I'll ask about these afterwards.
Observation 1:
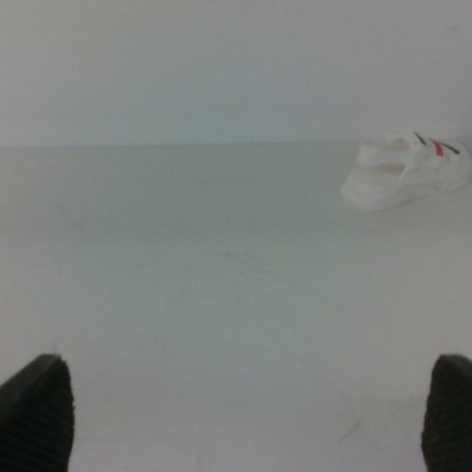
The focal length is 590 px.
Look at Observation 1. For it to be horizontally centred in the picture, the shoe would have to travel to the left.
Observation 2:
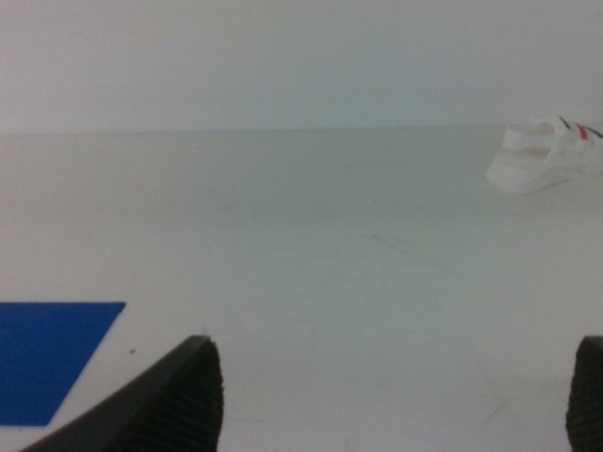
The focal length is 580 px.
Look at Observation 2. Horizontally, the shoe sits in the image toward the right.
